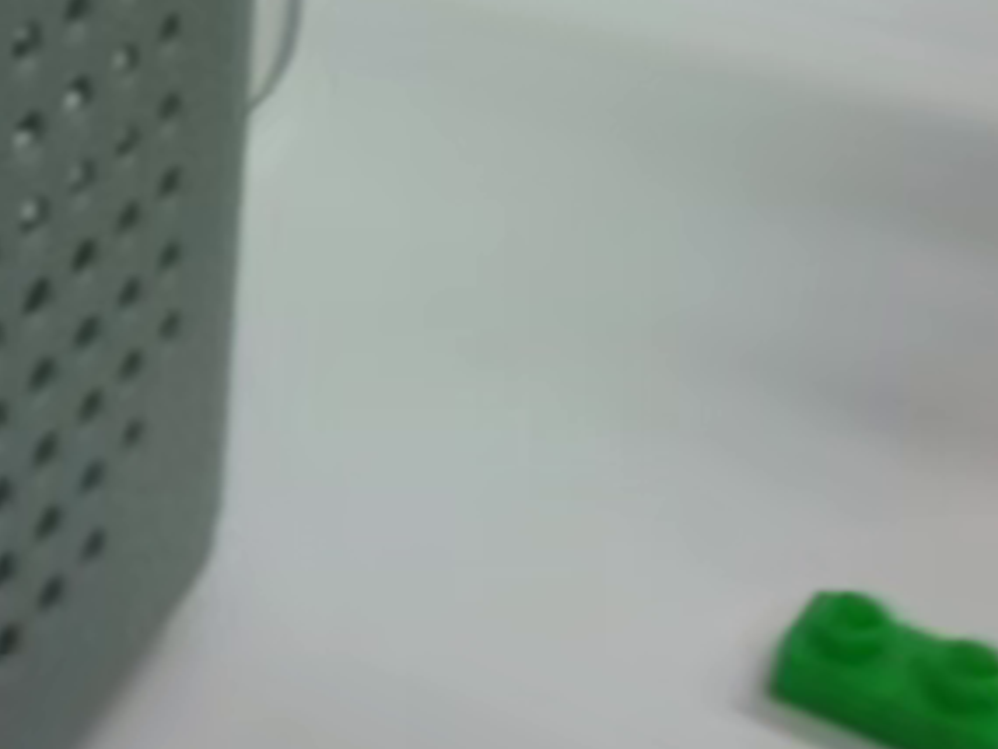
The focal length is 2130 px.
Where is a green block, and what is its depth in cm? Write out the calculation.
Position in the image: (943, 701)
Edges: (879, 740), (926, 630)
Apparent size = √((926 − 879)² + (740 − 630)²) = 120 px
True size ≈ 1.7 cm
Distance = focal length × true size / apparent size = 2130 × 1.7 / 120 = 30.2 cm
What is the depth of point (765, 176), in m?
0.43
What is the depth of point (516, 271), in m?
0.40
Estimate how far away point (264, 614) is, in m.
0.31
